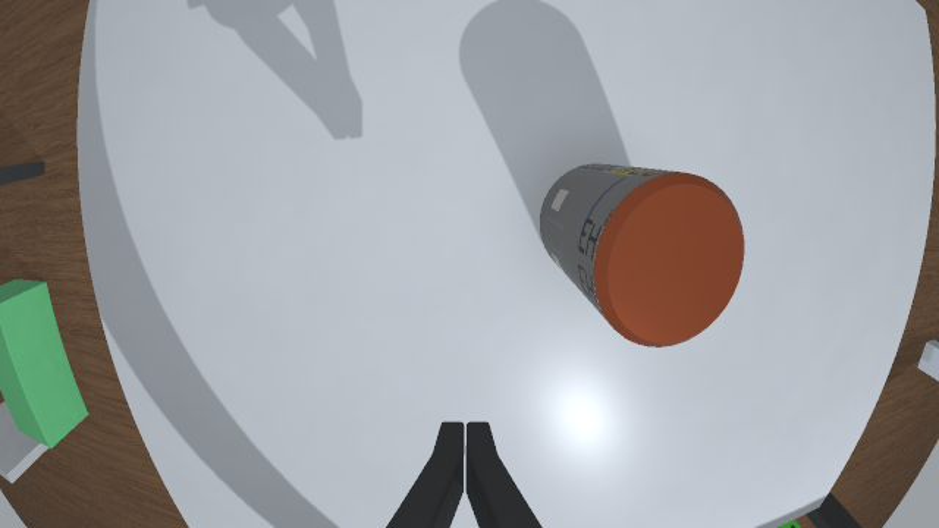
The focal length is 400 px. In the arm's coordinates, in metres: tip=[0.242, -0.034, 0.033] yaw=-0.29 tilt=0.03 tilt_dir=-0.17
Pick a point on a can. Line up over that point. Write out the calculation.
Can: pixel (646, 248)
Where the gripper would land: (459, 310)
Offset right in the image ≈ 0.068 m
Offset up in the image ≈ 0.068 m
Image right, in the arm's axes = (cos(yaw), sin(yaw)) = (cos(-0.29), sin(-0.29)) = (0.958, -0.286)
Image up, in the arm's axes = (-sin(yaw), cos(yaw)) = (0.286, 0.958)
Move = offset right × image right + offset up × image up = 0.068 × (0.958, -0.286) + 0.068 × (0.286, 0.958) = (0.085, 0.046) m
New position = tip + move = (0.242, -0.034) + (0.085, 0.046) = (0.327, 0.012) m
Distance to move = √(0.085² + 0.046²) = 0.097 m
Already lined up (within 0.02 m)? 0.097 ≥ 0.02, so no
